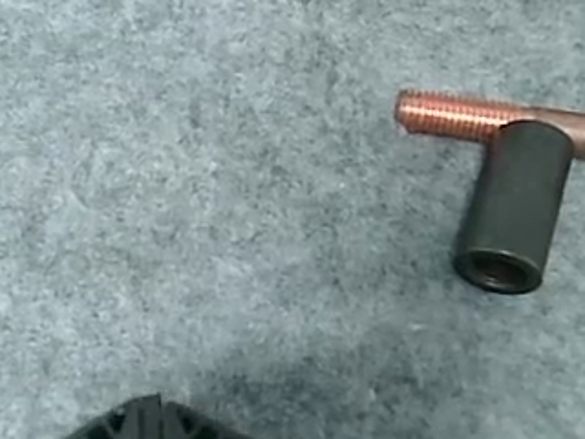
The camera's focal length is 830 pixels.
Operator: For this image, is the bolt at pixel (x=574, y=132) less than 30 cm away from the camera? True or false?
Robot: True.
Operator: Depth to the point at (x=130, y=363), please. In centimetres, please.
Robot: Around 14.8 cm.
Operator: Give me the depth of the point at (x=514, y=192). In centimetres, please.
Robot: 15.7 cm, roughly.
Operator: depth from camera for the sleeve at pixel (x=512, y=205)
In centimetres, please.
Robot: Roughly 15.6 cm.
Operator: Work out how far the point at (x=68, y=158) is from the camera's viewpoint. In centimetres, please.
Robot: I'd estimate 16.2 cm.
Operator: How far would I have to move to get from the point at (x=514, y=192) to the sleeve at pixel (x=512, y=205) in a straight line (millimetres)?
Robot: Best guess: 3 mm.
